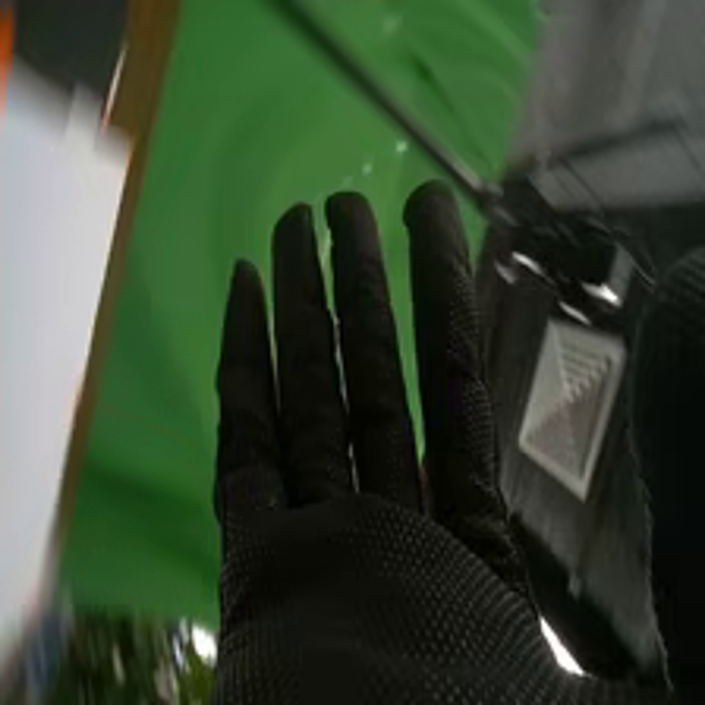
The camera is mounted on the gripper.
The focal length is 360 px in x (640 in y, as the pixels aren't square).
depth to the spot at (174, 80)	3.9 feet
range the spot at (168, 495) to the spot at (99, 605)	1.0 feet
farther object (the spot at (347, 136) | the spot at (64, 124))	The spot at (347, 136)
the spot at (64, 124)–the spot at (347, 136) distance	3.9 feet
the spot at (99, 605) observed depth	4.2 feet
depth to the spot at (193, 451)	4.5 feet
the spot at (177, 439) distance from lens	4.5 feet
